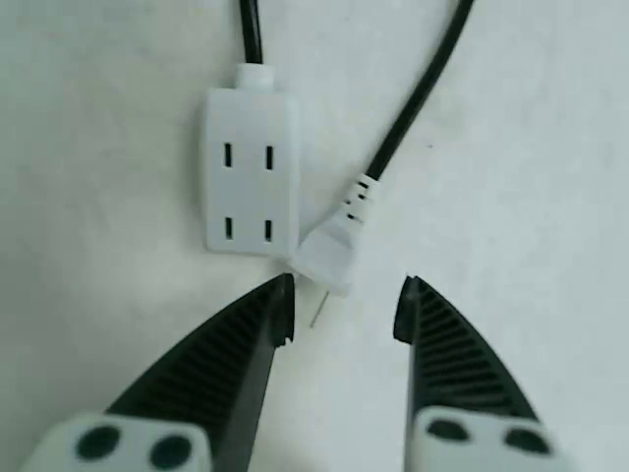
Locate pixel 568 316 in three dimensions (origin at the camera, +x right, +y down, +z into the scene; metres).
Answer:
(0.090, 0.029, 0.163)

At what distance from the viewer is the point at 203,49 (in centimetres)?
14.0

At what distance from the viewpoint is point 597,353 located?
16.7 cm

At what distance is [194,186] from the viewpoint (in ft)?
0.500

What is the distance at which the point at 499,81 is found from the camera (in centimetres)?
14.1

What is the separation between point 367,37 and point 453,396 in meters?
0.107

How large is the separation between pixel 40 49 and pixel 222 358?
0.118 meters

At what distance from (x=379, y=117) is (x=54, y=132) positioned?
0.108 m

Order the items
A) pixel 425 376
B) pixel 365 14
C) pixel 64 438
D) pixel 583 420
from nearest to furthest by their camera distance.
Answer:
pixel 64 438
pixel 425 376
pixel 365 14
pixel 583 420

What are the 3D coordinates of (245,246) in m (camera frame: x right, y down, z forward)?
(-0.026, 0.003, 0.148)

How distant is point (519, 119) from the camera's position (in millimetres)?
144

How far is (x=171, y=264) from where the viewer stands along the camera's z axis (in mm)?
160

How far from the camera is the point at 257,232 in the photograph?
14.7 cm

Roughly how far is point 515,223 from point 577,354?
5.8 cm

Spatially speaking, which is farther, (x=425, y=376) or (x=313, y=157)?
(x=313, y=157)

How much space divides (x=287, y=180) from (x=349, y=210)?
25mm

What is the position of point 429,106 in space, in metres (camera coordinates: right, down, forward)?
(0.034, -0.042, 0.144)

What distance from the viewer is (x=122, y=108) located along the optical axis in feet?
0.478

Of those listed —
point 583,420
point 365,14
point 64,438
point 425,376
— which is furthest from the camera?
point 583,420

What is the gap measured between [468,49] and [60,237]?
0.498ft

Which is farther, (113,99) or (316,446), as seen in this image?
(316,446)

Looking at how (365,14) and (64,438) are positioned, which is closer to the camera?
(64,438)

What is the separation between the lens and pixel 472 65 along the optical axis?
5.51 inches
